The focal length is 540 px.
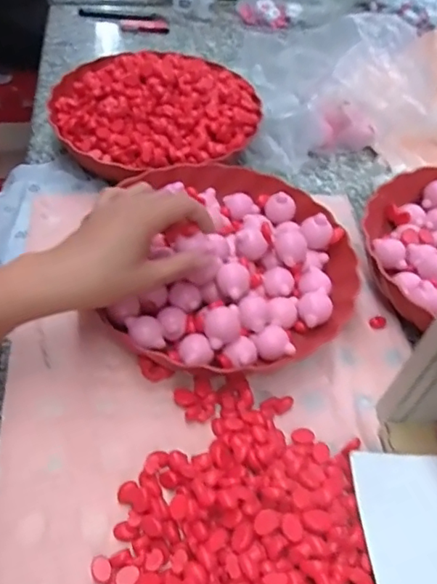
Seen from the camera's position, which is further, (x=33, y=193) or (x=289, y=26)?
(x=289, y=26)

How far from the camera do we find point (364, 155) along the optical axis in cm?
66.8

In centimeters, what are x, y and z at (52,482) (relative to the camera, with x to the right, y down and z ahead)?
(-12.1, 13.9, 37.9)

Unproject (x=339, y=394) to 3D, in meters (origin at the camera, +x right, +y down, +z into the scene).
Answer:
(0.097, 0.085, 0.457)

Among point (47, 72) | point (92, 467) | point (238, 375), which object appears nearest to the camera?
point (92, 467)

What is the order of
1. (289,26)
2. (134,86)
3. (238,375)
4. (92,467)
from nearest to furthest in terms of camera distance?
1. (92,467)
2. (238,375)
3. (134,86)
4. (289,26)

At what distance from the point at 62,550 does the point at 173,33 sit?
2.448 feet

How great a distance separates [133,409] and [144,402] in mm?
11

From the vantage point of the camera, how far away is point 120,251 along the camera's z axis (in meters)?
0.382

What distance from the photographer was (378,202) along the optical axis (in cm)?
56.1

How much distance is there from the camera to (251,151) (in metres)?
0.662

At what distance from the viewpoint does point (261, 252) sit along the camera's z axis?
496 mm

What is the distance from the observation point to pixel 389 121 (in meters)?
0.626

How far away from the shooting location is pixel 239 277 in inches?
18.10

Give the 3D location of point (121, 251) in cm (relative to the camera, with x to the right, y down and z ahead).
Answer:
(-7.0, -2.8, 38.2)

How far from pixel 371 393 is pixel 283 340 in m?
0.084

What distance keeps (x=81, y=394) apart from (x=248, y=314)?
152 millimetres

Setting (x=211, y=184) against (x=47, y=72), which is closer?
(x=211, y=184)

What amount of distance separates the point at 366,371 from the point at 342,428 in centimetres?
5.9

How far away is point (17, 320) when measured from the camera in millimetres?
379

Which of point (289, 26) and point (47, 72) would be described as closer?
point (47, 72)

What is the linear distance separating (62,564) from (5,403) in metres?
0.133

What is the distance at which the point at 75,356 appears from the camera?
44.9 centimetres
